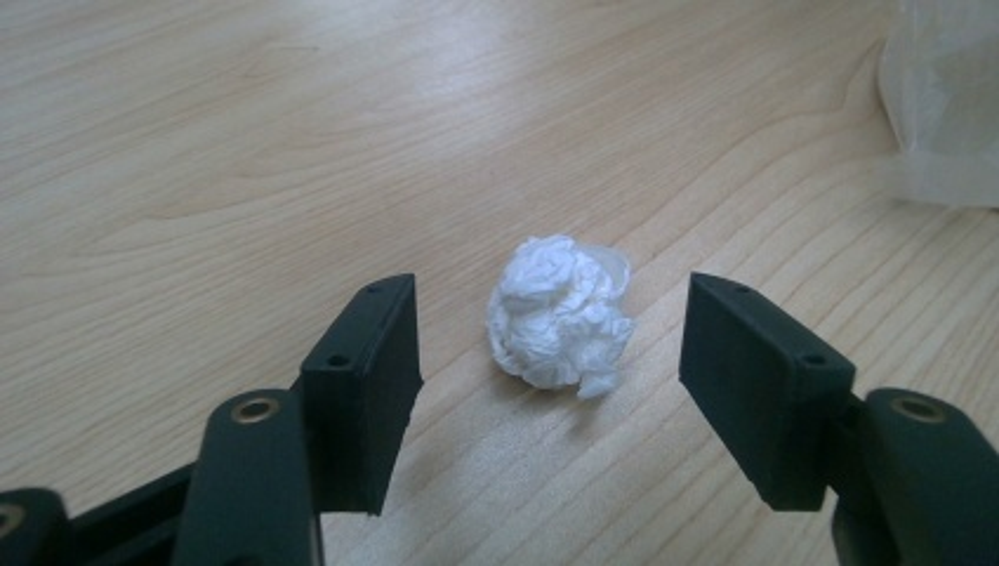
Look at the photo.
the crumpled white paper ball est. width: 3.3 cm
